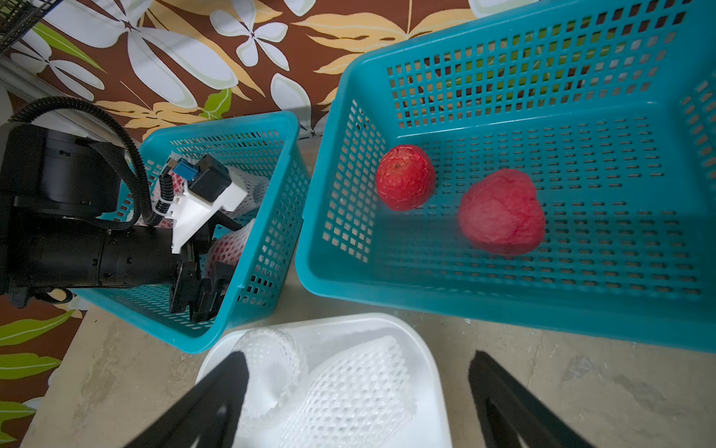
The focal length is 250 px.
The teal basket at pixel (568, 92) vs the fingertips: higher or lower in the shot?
higher

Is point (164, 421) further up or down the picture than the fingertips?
down

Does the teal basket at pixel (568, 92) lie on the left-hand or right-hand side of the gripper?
right

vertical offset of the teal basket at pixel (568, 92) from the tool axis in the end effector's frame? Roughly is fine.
8 centimetres up

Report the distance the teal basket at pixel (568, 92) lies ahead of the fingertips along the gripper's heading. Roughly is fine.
approximately 24 centimetres

